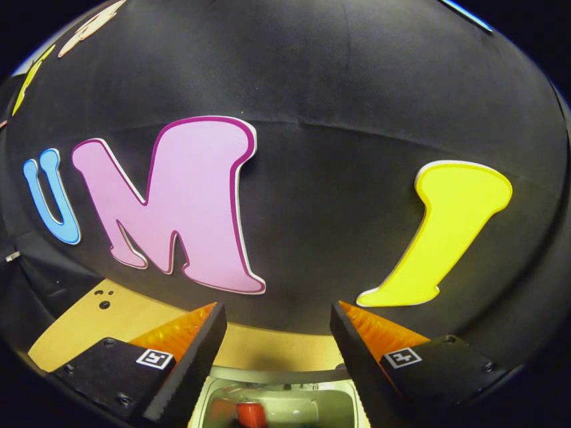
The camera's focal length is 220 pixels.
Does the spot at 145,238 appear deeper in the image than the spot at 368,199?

yes

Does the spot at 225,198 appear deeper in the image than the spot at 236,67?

yes

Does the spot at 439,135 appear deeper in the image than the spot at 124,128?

no

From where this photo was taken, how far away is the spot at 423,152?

About 6.9 inches from the camera.

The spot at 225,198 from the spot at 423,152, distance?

I get 8.6 inches.

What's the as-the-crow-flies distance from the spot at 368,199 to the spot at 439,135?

Approximately 4.4 inches.

